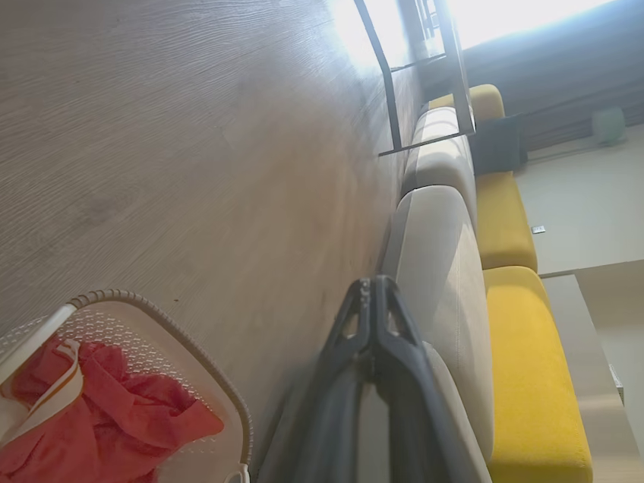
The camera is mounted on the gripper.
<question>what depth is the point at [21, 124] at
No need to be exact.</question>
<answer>About 48 centimetres from the camera.</answer>
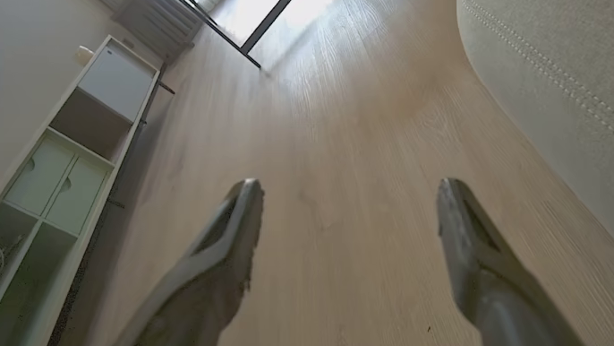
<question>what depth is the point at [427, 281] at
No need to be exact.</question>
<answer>About 69 centimetres from the camera.</answer>
